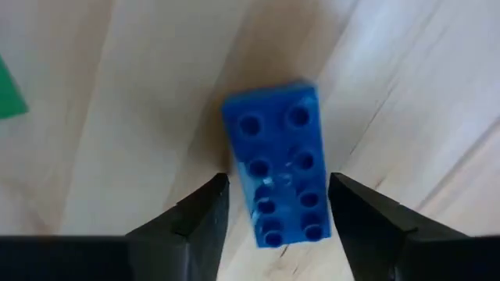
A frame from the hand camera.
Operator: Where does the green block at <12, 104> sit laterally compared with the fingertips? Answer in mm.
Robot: 105 millimetres left, roughly.
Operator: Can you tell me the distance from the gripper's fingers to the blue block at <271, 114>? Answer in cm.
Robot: About 3.6 centimetres straight-line.
